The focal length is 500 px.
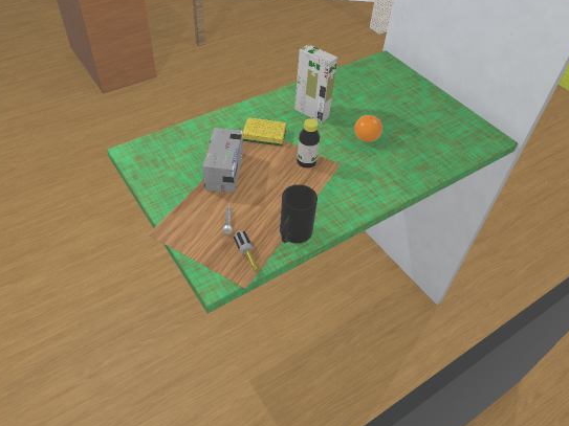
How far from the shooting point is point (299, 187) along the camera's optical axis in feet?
3.299

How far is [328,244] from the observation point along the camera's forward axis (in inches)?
41.18

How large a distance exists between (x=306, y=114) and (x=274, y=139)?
0.149 meters

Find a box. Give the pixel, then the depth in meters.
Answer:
[314, 83], 1.227 meters

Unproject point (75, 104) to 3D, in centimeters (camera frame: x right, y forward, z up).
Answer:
(-105.7, 252.4, 55.2)

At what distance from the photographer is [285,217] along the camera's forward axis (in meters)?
0.990

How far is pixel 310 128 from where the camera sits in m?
1.103

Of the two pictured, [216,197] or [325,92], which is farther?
[325,92]

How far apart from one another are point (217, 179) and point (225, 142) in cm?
8.9

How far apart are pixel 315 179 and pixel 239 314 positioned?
80.2 centimetres

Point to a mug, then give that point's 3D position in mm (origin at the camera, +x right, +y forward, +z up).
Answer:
[298, 218], at (26, 974, -10)

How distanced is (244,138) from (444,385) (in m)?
0.739

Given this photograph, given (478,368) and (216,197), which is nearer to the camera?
(478,368)

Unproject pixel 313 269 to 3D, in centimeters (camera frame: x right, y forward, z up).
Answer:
(11.2, 193.4, -21.6)

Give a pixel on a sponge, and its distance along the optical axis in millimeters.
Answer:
[264,131], 1223 millimeters

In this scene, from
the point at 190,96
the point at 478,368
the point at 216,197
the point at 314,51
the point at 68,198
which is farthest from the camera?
the point at 190,96

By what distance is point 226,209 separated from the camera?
3.503 ft

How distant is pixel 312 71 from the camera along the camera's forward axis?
120.9 centimetres

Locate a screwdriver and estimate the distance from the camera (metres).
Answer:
[245, 247], 0.989 metres

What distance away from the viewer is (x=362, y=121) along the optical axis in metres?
1.217

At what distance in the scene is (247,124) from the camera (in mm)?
1239
